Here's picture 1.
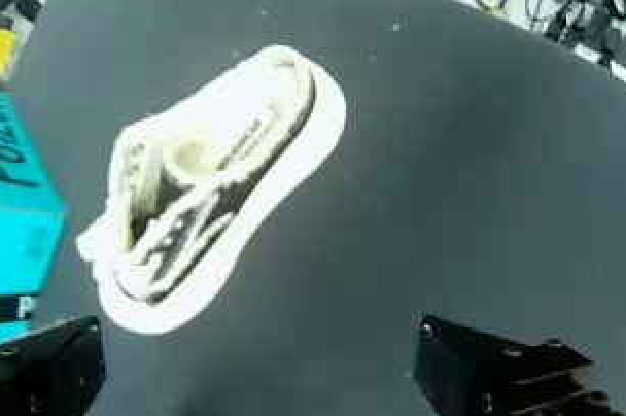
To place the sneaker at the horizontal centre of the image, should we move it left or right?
right
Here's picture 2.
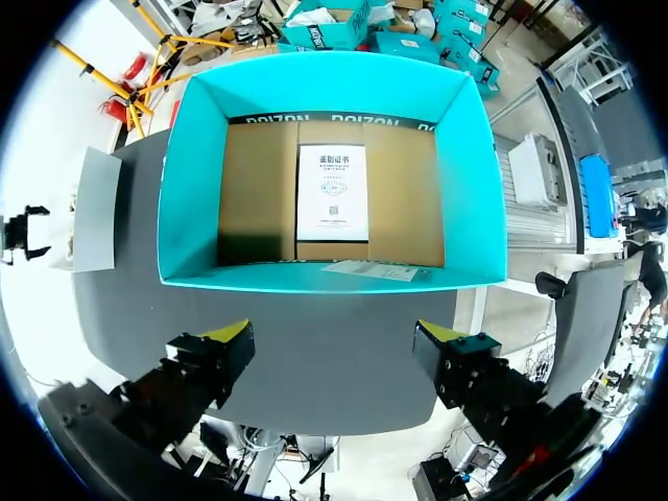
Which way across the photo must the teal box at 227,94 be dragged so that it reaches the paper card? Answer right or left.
right
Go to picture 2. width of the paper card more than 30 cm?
no
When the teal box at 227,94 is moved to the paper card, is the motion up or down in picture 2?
down
